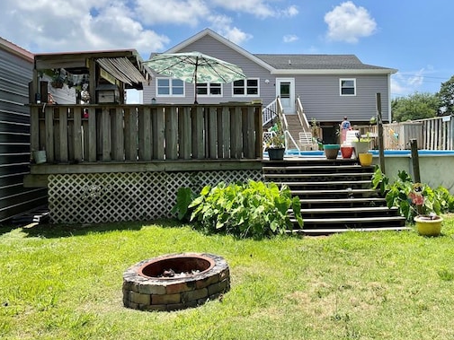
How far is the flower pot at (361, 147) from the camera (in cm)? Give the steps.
Opposite edges: (352, 146), (369, 146)
Actual span ≈ 33.3 cm
Apparent span = 369 - 352 = 17 px
Focal length ≈ 380 px
Depth = focal length × actual span / apparent span = 380 × 33.3 / 17 = 744.4 cm
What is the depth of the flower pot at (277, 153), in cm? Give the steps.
Opposite edges: (267, 153), (284, 153)
Actual span ≈ 32.9 cm
Apparent span = 284 - 267 = 17 px
Depth = focal length × actual span / apparent span = 380 × 32.9 / 17 = 735.4 cm
